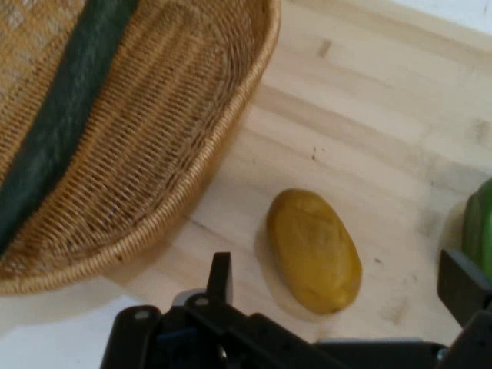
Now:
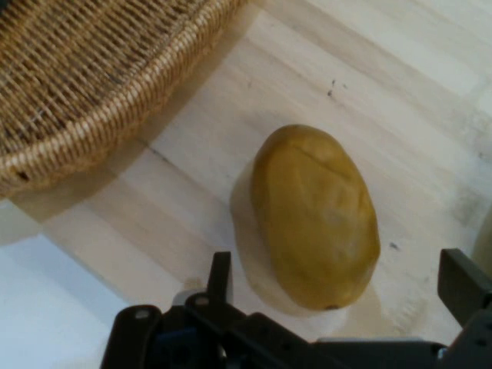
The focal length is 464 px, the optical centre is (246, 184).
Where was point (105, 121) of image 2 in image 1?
[166, 214]
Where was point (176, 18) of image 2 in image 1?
[194, 124]
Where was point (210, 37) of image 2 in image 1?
[222, 143]
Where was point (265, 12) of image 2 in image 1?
[257, 106]
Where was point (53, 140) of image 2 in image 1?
[137, 233]
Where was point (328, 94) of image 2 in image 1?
[312, 158]
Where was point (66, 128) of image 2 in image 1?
[143, 224]
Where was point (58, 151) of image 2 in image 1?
[140, 239]
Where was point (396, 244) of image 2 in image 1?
[379, 259]
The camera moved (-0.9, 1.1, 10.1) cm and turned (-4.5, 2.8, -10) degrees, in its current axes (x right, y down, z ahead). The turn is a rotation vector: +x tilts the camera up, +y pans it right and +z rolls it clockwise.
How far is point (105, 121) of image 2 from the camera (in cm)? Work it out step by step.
Same point in image 1: (166, 214)
Lens distortion: small
Without the rotation = (166, 214) rotated by (4.5, -2.8, 10) degrees = (142, 161)
Parallax in y = 161 - 121 = 40 px
Pixels from centre = 161 - 184 = -23 px
Depth = (focal length * move down - pixels from centre * move ahead) / parallax = (464 * 1.1 - (-23) * 10.1) / 40 = (510.4 - (-232.3)) / 40 = 742.7 / 40 = 18.6 cm
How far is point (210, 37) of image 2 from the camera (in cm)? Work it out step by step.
Same point in image 1: (222, 143)
Lens distortion: small
Without the rotation = (222, 143) rotated by (4.5, -2.8, 10) degrees = (210, 100)
Parallax in y = 100 - 37 = 63 px
Pixels from centre = 100 - 184 = -84 px
Depth = (focal length * move down - pixels from centre * move ahead) / parallax = (464 * 1.1 - (-84) * 10.1) / 63 = (510.4 - (-848.4)) / 63 = 1358.8 / 63 = 21.6 cm
